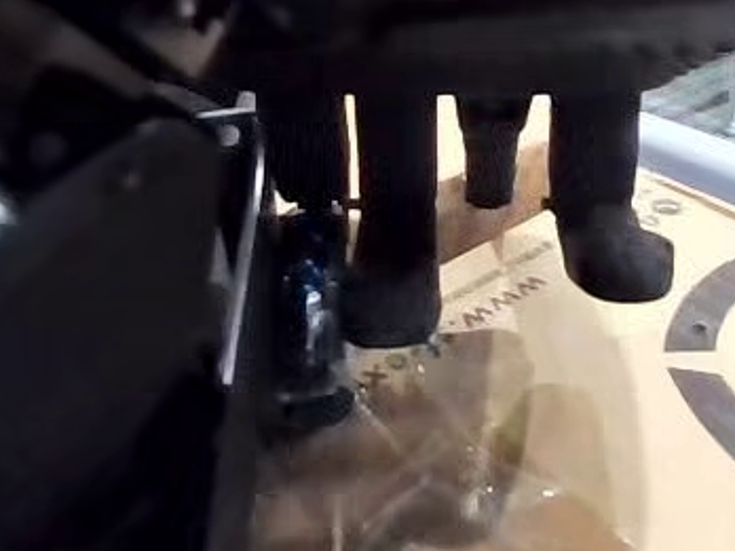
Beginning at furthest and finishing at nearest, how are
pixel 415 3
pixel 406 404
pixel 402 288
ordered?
1. pixel 406 404
2. pixel 402 288
3. pixel 415 3

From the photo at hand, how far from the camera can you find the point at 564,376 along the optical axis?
0.408 feet

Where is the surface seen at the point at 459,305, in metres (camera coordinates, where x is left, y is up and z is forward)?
(-0.021, -0.007, 0.140)

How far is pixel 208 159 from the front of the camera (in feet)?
0.208

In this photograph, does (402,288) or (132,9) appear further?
(402,288)

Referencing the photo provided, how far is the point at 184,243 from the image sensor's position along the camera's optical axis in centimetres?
6.2

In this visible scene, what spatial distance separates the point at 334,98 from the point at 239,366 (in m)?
0.047

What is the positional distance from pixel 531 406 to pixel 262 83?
84 millimetres

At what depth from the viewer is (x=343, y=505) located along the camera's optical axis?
4.25 inches

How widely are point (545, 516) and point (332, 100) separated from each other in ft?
0.248

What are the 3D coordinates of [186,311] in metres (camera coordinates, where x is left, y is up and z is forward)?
(0.018, -0.004, 0.064)

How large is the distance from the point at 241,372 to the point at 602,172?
70 millimetres

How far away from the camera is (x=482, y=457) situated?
113mm

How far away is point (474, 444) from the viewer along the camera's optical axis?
115 mm

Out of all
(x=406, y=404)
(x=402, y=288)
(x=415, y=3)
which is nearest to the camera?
(x=415, y=3)

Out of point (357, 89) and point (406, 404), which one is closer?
point (357, 89)

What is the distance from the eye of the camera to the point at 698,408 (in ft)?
0.377

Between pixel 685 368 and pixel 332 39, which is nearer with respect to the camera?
pixel 332 39

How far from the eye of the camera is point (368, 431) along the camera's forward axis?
11.8 centimetres

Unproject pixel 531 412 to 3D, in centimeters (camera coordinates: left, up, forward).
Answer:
(-3.1, -2.6, 11.9)

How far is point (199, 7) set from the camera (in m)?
0.051

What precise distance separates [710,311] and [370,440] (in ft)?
0.254

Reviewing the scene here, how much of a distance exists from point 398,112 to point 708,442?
7.9cm
